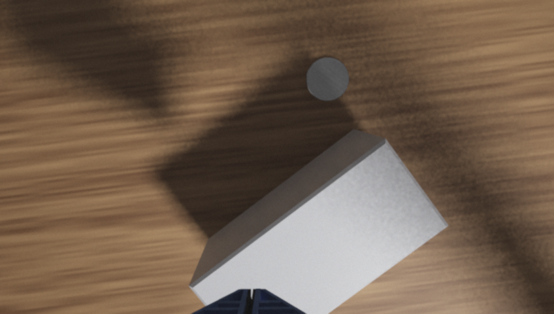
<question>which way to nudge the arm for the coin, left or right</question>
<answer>Right.</answer>
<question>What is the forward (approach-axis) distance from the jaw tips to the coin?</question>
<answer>About 9.3 cm, forward only.</answer>
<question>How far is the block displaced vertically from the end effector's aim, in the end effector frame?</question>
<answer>Around 1.6 cm up, I think.</answer>
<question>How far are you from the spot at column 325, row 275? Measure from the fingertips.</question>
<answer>4.1 cm away.</answer>
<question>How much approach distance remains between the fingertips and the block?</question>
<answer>The block is 2.8 cm ahead.</answer>
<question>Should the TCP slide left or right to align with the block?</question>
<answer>It's right for the block.</answer>
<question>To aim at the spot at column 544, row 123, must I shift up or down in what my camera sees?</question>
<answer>The answer is up.</answer>
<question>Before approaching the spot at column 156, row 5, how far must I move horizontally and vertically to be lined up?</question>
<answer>The offset is 5.6 cm left and 12.0 cm up.</answer>
